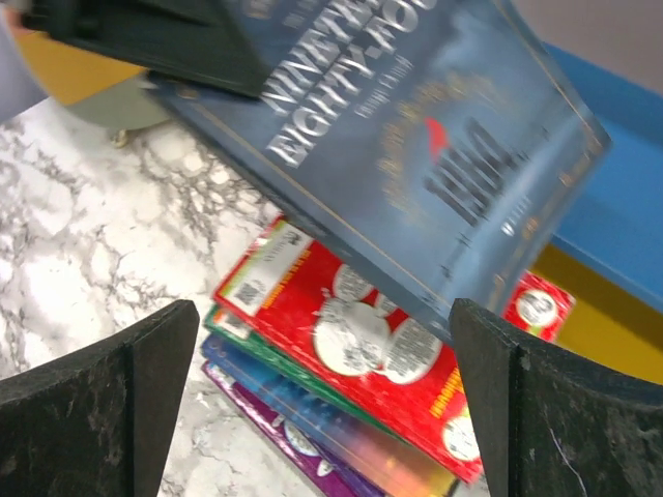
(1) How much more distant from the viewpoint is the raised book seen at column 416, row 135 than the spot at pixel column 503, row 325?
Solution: 10.8 centimetres
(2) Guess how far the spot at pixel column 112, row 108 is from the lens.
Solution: 52.0 centimetres
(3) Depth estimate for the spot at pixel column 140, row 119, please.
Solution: 55.3 centimetres
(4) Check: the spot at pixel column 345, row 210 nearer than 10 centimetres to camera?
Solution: nope
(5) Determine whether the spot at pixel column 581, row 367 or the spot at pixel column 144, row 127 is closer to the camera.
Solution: the spot at pixel column 581, row 367
